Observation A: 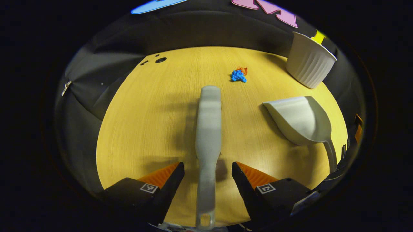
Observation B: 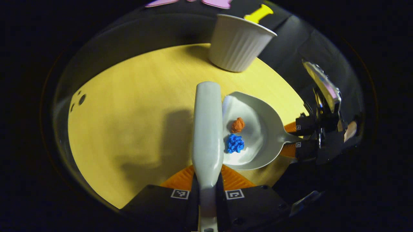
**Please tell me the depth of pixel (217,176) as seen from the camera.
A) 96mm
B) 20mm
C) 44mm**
A)

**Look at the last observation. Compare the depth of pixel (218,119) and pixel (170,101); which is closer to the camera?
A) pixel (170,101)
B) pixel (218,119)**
B)

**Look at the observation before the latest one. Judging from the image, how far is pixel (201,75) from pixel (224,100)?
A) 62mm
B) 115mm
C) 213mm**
B)

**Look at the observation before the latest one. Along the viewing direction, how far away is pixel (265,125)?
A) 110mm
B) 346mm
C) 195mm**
C)

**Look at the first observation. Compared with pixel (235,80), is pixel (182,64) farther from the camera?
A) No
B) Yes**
B)

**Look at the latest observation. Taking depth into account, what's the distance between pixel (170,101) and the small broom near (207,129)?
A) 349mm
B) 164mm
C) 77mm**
B)

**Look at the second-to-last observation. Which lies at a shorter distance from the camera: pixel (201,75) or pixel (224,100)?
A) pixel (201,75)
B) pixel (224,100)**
B)

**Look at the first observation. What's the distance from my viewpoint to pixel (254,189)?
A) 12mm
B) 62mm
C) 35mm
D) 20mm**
B)

